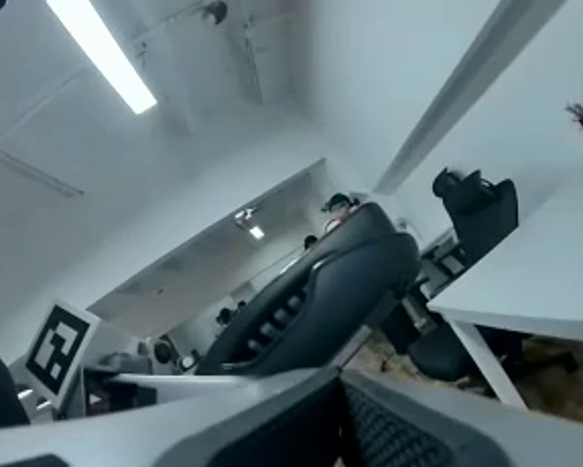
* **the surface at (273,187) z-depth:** 301 centimetres.
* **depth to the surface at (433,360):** 102 centimetres.
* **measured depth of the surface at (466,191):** 120 centimetres.
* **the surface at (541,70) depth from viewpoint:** 84 centimetres.
